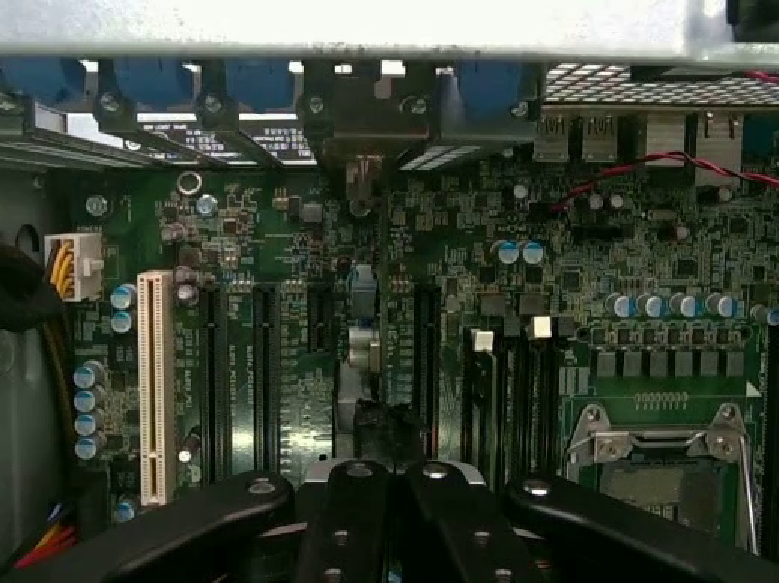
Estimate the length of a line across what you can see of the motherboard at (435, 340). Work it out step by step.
Actual size ≈ 27.4 cm
Endpoints: (74, 323), (768, 356)
Apparent size = √((768 − 74)² + (356 − 323)²) = 695 px
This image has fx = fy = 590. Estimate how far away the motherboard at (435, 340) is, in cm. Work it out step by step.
Depth = focal length × actual size ÷ apparent size = 590 × 27.4 ÷ 695 = 23.3 cm
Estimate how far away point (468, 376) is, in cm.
23.1
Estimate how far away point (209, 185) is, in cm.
22.5
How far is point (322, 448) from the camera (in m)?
0.23
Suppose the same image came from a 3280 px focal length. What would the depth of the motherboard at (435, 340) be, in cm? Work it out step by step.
Depth = focal length × actual size ÷ apparent size = 3280 × 27.4 ÷ 695 = 129.3 cm
